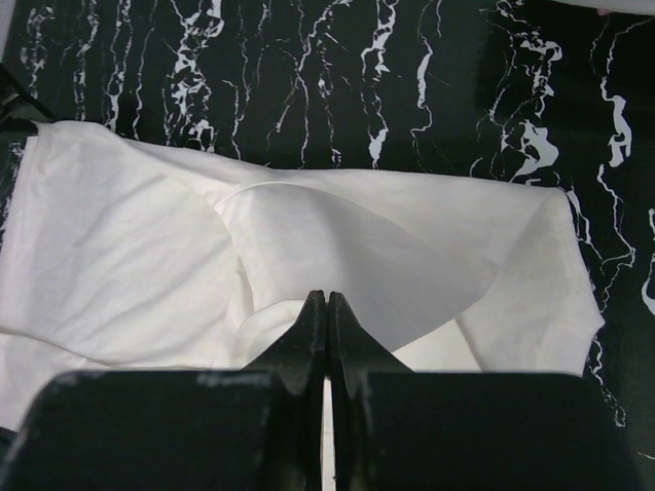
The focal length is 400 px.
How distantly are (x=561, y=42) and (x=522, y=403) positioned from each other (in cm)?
35.7

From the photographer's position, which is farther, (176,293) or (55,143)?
(55,143)

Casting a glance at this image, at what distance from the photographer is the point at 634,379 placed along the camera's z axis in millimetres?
261

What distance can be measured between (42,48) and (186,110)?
10.79 inches

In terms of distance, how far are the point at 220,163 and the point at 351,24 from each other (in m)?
0.178

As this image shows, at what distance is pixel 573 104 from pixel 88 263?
493mm

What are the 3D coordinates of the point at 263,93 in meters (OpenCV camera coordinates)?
(-0.063, -0.149, 0.396)

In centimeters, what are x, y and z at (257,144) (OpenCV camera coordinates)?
(-6.8, -9.8, 39.1)

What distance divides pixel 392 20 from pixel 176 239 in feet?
0.956

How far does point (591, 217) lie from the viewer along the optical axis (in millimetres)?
281

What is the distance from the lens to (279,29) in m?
0.399

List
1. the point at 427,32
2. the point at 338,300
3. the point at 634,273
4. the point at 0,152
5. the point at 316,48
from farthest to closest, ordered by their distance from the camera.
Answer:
the point at 0,152
the point at 316,48
the point at 427,32
the point at 634,273
the point at 338,300

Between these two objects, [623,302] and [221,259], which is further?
[221,259]

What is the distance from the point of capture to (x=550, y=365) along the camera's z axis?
274 millimetres

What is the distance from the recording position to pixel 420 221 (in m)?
0.319

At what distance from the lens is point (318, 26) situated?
383 millimetres

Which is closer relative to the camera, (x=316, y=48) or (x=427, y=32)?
(x=427, y=32)

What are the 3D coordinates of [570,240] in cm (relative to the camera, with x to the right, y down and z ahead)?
(17.2, -0.3, 28.1)

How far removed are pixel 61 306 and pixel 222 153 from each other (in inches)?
10.42

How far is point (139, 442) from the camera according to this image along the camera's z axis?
0.102ft

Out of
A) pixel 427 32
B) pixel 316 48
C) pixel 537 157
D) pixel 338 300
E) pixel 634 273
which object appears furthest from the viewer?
pixel 316 48

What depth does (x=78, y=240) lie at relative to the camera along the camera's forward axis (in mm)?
462

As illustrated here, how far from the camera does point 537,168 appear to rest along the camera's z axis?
0.978 feet
